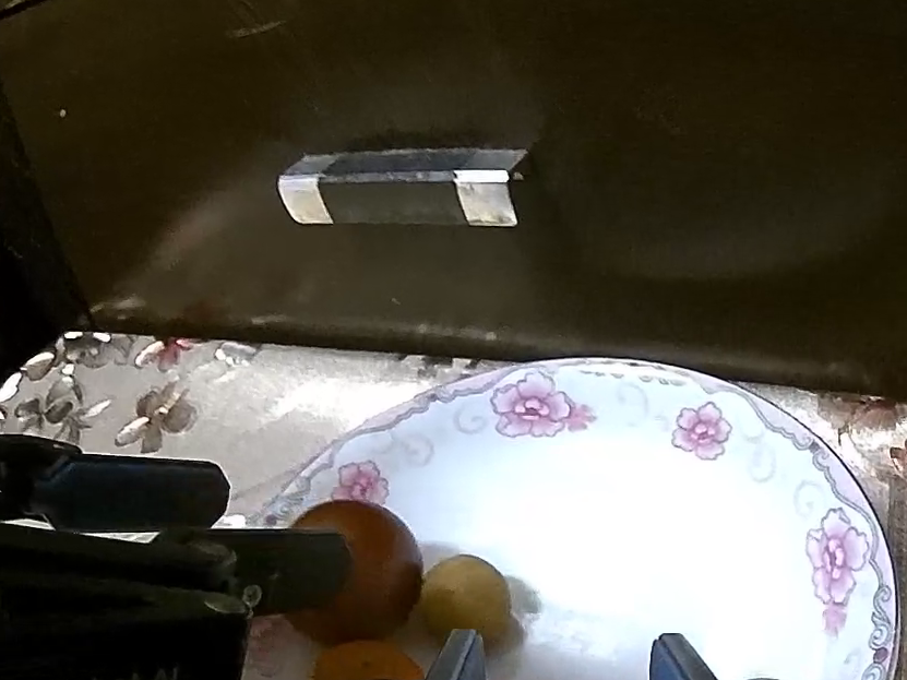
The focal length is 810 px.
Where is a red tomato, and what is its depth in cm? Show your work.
Position in the image: (379, 594)
Edges: (352, 640), (360, 502)
Apparent size = sqrt((360 - 352)^2 + (640 - 502)^2) = 138 px
Real size ≈ 3.7 cm
Distance from the camera = focal length * real size / apparent size = 810 * 3.7 / 138 = 21.7 cm
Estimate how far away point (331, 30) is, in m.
0.235
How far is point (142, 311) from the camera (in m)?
0.365
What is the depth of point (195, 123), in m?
0.276
